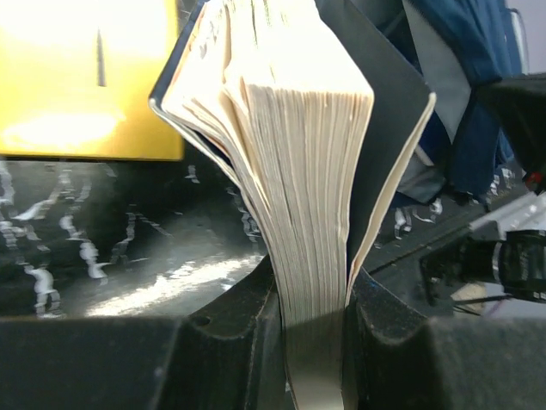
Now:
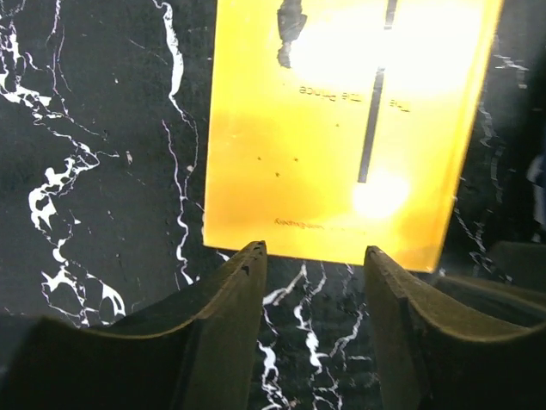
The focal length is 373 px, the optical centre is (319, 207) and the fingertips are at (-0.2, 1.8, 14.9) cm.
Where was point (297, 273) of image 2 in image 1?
[55, 183]
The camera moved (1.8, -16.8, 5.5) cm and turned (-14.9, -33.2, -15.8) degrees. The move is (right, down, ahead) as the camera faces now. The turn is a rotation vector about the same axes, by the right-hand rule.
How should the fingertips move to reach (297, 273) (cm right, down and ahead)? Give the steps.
Same point in image 1: (55, 183)
Lens distortion: small
Without the rotation = (55, 183) rotated by (14.9, 33.2, 15.8) degrees = (323, 58)
Parallax in y = 58 - 273 = -215 px
Pixels from centre = 58 - 207 = -149 px
Depth = (focal length * move down - pixels from centre * move ahead) / parallax = (373 * (-16.8) - (-149) * 5.5) / (-215) = (-6266.4 - (-819.5)) / (-215) = -5446.9 / (-215) = 25.3 cm
Right of the camera = (x - centre x) * depth / focal length = (297 - 319) * 25.3 / 373 = -1.5 cm
Down from the camera = (y - centre y) * depth / focal length = (273 - 207) * 25.3 / 373 = 4.5 cm
From the fingertips = (right, down, depth) - fingertips = (-1.5, 4.5, 25.3) - (-0.2, 1.8, 14.9) = (-1.3, 2.7, 10.4) cm
Between the fingers? no
